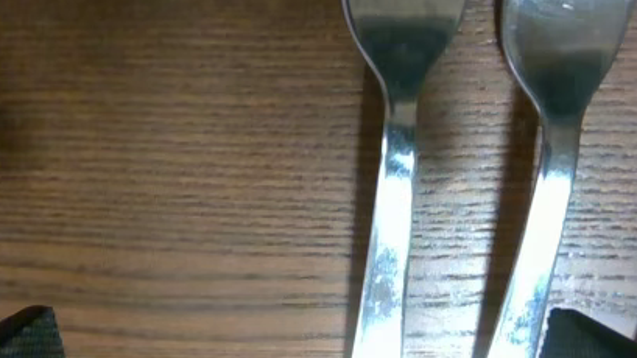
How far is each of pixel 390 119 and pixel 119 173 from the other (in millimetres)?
65

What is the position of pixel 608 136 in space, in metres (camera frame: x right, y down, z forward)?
(0.066, -0.010, 0.117)

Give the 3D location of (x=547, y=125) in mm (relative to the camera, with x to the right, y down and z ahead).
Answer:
(49, -12, 110)

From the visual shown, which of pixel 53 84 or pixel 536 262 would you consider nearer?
pixel 53 84

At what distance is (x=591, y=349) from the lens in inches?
3.27

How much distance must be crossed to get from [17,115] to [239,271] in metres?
0.06

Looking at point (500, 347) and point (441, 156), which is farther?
point (500, 347)

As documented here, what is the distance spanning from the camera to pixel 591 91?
106mm

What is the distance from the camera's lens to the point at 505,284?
0.13 meters

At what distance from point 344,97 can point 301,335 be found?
0.222ft

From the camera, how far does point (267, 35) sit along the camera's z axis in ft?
0.34

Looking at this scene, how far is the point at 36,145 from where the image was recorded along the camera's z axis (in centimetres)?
11.5

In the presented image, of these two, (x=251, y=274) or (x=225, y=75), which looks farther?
(x=251, y=274)

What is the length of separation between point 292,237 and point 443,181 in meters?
0.04

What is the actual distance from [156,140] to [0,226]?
0.05 meters

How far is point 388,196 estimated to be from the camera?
0.12 meters

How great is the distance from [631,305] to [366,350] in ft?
0.23

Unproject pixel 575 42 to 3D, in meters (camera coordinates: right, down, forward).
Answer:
(0.052, -0.028, 0.103)

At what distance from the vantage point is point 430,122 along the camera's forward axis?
0.11 meters

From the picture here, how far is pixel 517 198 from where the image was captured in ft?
0.40

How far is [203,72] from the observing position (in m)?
0.11
